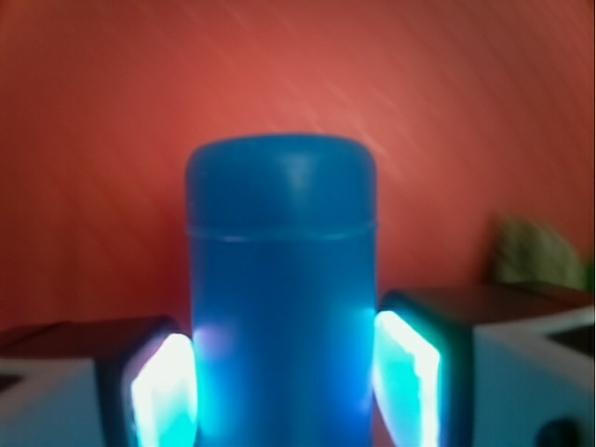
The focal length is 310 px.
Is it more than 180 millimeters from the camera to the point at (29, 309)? No
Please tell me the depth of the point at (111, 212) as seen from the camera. 95 millimeters
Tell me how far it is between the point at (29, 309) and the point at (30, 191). 39 millimeters
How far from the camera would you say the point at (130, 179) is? 95 millimeters
